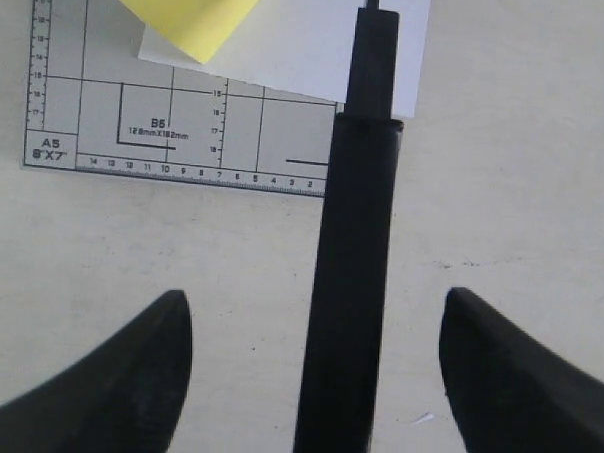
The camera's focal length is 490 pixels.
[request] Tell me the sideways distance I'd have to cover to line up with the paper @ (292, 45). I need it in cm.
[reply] Relative to the jaws, the side-to-side position of the paper @ (292, 45) is 1.1 centimeters left.
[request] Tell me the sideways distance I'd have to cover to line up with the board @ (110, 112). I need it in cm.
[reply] Relative to the jaws, the side-to-side position of the board @ (110, 112) is 11.1 centimeters left.
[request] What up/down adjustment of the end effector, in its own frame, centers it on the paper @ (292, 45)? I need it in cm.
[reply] In gripper coordinates, the vertical correction needed to align with the paper @ (292, 45) is 5.3 centimeters up.
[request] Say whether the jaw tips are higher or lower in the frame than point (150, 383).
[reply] In the frame, the jaw tips appear higher than point (150, 383).
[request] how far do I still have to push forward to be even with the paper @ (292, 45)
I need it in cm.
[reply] In the gripper's forward direction, the gap from the tips to the paper @ (292, 45) measures 16.9 centimeters.
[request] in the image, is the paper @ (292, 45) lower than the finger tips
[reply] No.
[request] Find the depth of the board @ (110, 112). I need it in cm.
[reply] From the viewpoint of this photo, the board @ (110, 112) is 27.1 centimeters away.
